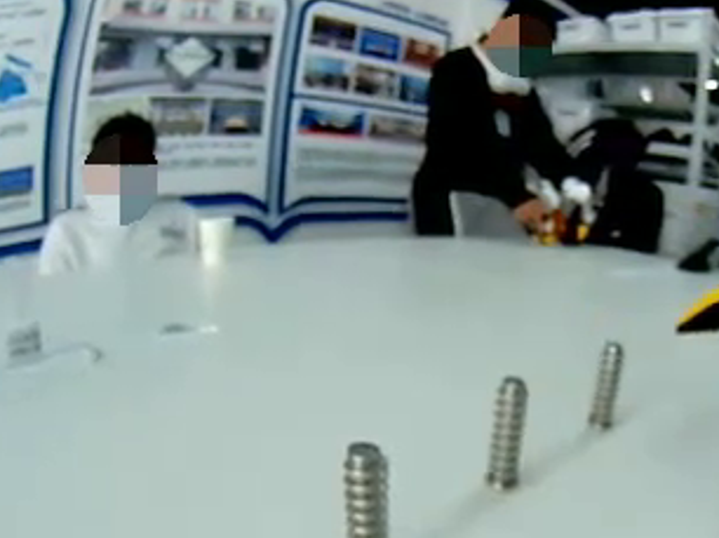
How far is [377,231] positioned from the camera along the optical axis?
2722mm

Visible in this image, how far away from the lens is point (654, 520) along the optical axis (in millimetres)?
187

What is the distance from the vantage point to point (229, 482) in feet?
0.776

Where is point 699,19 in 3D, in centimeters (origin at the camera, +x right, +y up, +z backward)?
(146.6, 131.4, -178.0)

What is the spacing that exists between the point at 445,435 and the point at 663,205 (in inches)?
91.34

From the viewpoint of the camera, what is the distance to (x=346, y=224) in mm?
2616

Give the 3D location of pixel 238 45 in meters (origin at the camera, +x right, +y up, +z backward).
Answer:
(-0.604, 1.027, -2.095)

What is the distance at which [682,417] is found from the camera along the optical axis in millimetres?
299

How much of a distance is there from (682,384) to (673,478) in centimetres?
17.9

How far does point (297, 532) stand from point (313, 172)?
235.7cm

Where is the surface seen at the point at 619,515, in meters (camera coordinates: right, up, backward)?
(0.123, -0.118, -0.195)

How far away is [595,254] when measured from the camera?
1.341 meters

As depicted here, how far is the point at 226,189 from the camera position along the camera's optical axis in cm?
224.4

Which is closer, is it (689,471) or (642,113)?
(689,471)

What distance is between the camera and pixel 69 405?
1.052ft

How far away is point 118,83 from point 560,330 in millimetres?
2043

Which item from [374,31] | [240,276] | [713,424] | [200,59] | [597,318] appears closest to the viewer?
[713,424]

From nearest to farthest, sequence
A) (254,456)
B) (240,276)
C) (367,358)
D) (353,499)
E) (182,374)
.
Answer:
(353,499)
(254,456)
(182,374)
(367,358)
(240,276)

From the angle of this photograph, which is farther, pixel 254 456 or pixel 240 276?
pixel 240 276

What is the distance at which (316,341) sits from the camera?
0.463 m

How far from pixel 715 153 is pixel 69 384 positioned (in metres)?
2.864

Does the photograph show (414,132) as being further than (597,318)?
Yes

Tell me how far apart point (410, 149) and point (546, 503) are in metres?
2.644
